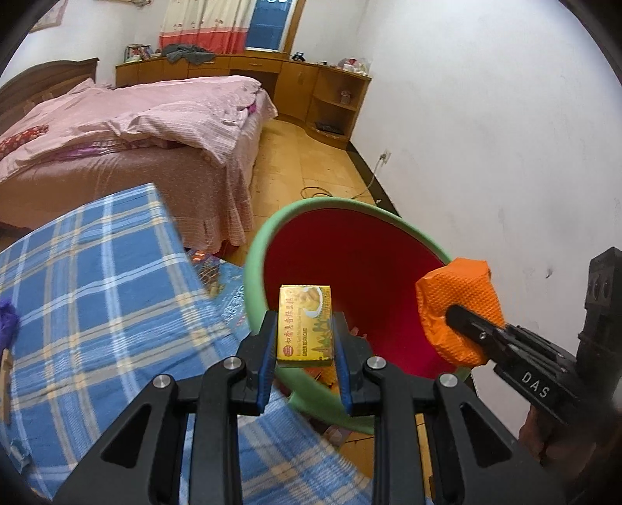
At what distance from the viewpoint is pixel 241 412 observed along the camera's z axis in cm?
6.3

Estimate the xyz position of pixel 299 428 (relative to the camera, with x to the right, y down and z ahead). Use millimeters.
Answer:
(-6, 112, 128)

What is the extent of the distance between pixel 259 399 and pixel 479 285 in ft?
0.56

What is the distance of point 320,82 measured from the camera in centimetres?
200.0

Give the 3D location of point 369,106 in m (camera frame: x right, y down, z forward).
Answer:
(0.530, -1.305, 1.730)

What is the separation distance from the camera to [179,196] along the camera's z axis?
2.074ft

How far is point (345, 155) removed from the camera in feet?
6.89

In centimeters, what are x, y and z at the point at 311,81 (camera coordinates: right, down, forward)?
(4.0, -192.3, 211.1)

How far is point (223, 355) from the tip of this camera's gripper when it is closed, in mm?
74

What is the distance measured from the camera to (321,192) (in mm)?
1500

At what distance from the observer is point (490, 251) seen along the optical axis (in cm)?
67.0

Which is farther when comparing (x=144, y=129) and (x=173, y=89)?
(x=173, y=89)

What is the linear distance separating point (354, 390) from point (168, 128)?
2.361ft

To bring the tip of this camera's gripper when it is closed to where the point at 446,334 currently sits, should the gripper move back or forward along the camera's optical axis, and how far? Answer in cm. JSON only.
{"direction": "forward", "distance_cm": 2.4}

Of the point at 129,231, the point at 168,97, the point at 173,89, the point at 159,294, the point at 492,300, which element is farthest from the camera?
the point at 173,89

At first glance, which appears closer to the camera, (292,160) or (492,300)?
(492,300)

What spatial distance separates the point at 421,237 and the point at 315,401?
23.4 centimetres

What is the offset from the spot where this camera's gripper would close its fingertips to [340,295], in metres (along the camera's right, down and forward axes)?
(0.053, 0.028, 0.253)

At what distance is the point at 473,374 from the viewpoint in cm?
66.2

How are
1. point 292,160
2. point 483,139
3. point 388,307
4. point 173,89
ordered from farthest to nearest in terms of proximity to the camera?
point 292,160 > point 173,89 > point 483,139 > point 388,307

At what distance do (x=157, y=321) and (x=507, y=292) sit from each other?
2.890 ft

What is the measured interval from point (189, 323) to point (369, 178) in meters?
1.72

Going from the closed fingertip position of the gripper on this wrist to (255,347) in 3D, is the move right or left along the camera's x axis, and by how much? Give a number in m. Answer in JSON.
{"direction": "left", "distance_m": 0.020}

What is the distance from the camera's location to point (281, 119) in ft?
8.32

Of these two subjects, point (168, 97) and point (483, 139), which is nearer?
point (483, 139)

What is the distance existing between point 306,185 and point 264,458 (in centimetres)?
153.1

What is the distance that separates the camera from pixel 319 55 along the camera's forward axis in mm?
2281
